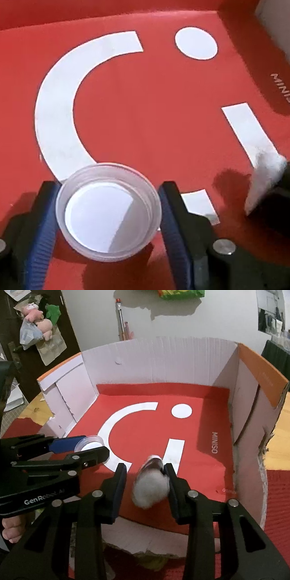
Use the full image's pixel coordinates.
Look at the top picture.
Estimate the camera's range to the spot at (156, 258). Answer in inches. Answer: That's 5.0 inches.
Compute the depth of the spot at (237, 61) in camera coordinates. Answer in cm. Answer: Roughly 21.0 centimetres from the viewpoint.
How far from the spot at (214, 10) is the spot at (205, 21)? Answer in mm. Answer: My estimate is 19 millimetres.
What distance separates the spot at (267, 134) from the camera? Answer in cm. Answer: It's 18.0 centimetres away.
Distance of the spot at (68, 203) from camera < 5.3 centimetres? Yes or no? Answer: no
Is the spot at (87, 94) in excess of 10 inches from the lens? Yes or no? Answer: no
